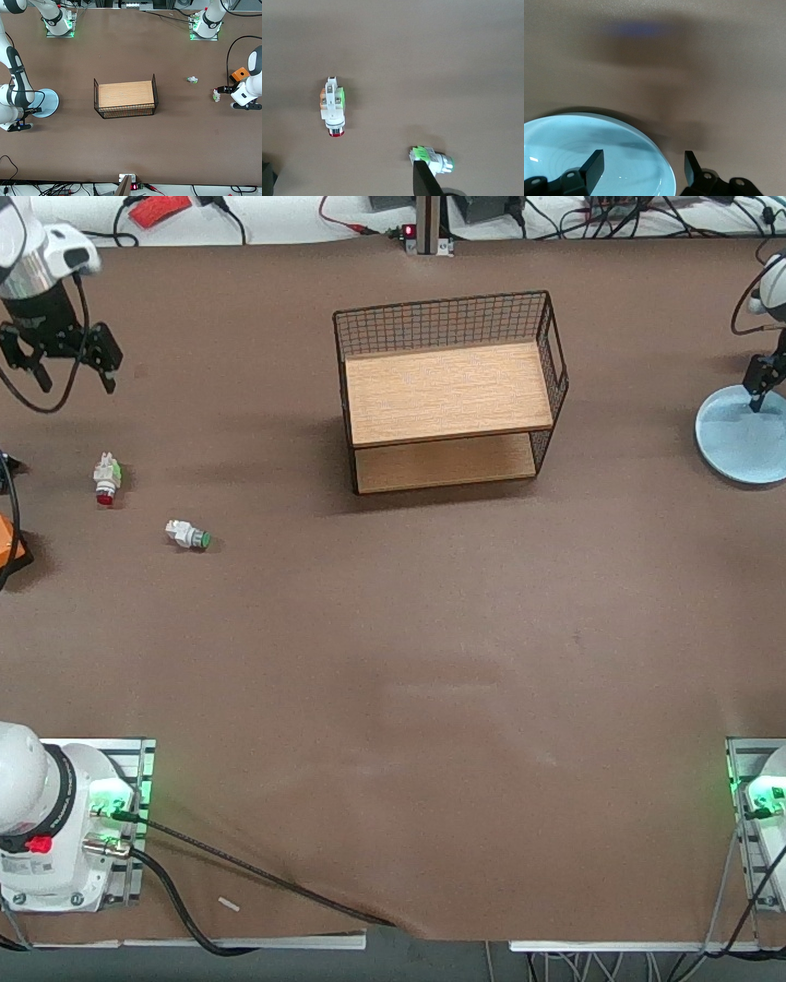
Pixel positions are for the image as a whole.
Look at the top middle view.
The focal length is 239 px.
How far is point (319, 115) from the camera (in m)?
0.360
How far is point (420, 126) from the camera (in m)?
0.366
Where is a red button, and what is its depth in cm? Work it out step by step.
Pixel: (334, 106)
Edge pixels: (332, 76), (332, 136)
Size in pixels = 136 − 76 = 60 px
Physical size ≈ 8.4 cm
Depth = focal length × physical size ÷ size in pixels = 239 × 8.4 ÷ 60 = 33.5 cm
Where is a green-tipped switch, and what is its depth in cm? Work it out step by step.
Pixel: (433, 159)
Edge pixels: (410, 150), (451, 171)
Size in pixels = √((451 − 410)² + (171 − 150)²) = 46 px
Physical size ≈ 6.8 cm
Depth = focal length × physical size ÷ size in pixels = 239 × 6.8 ÷ 46 = 35.3 cm
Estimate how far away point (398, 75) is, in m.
0.337
